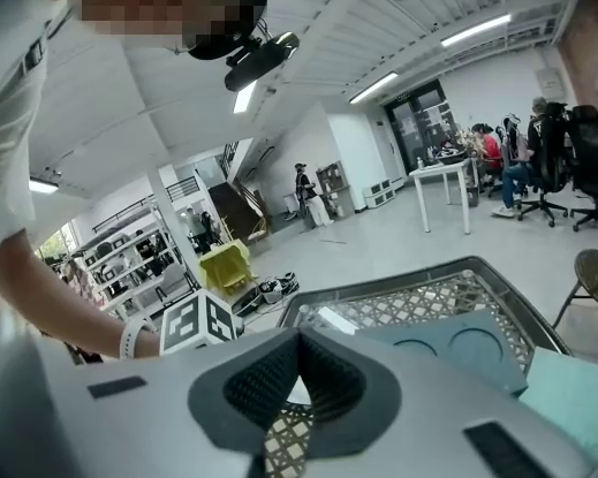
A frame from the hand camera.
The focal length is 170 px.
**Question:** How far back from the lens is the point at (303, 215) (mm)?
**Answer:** 4477 mm.

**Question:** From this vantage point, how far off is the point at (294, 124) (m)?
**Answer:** 4.457 m.

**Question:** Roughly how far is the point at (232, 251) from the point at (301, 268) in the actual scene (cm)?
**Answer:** 99.6 cm.

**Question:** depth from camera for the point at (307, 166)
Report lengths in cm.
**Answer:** 484.6 cm.

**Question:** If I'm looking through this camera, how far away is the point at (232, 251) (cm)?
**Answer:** 227.6 cm.

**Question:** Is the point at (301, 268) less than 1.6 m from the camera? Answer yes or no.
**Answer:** No.

